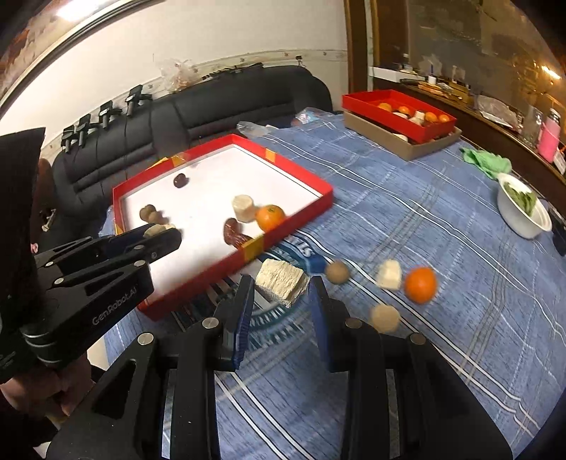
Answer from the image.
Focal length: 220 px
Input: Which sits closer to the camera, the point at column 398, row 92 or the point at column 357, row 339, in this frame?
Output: point at column 357, row 339
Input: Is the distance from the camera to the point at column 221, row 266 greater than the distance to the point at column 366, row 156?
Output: No.
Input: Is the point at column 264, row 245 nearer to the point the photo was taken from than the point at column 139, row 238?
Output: No.
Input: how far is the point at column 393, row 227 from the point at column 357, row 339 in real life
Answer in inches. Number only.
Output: 8.6
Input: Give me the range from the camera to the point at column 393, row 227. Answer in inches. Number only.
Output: 9.7
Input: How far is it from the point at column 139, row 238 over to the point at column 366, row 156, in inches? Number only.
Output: 15.0
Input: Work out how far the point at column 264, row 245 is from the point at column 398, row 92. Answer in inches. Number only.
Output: 25.0
